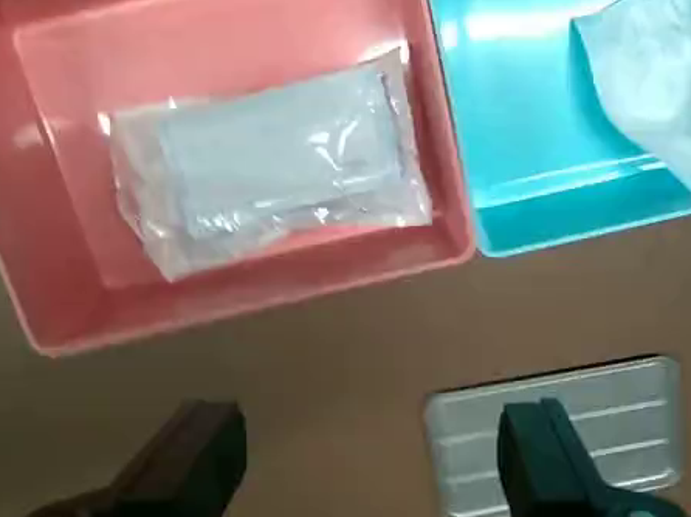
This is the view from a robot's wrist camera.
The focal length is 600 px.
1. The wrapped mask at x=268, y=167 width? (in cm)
11.6cm
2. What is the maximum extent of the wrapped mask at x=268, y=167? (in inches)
10.0in
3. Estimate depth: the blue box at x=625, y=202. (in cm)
46.7cm
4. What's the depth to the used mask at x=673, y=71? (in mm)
473mm
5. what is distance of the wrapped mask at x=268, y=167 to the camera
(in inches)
18.2in
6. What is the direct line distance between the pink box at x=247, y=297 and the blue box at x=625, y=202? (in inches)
11.7in
